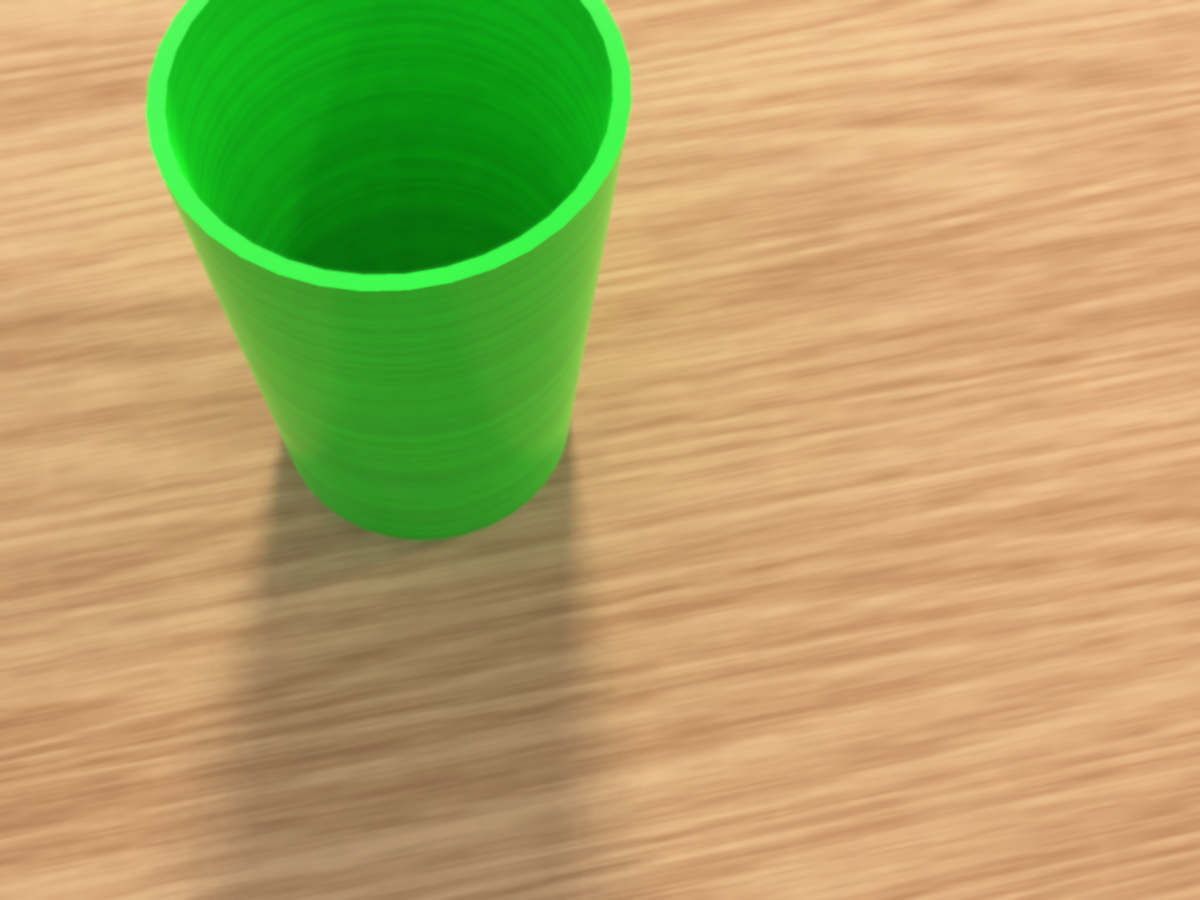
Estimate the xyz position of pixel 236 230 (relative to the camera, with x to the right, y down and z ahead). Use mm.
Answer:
(-63, -38, 458)

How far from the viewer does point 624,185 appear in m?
0.531

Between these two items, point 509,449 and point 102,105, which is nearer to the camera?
point 509,449

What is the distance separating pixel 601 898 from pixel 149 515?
113mm

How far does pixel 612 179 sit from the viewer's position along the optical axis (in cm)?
41.8

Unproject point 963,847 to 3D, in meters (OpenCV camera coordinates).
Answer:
(0.063, 0.068, 0.458)

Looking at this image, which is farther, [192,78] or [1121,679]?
[1121,679]

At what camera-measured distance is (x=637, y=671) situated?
0.475 m

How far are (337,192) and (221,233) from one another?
79 millimetres

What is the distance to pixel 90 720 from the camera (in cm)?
47.1

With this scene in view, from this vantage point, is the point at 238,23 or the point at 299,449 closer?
the point at 238,23

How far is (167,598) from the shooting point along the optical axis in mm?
484

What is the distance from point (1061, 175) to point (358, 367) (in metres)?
0.174

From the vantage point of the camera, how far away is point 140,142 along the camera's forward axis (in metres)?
0.537

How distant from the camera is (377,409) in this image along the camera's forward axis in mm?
438

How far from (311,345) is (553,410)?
60 millimetres

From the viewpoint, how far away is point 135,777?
0.465 metres

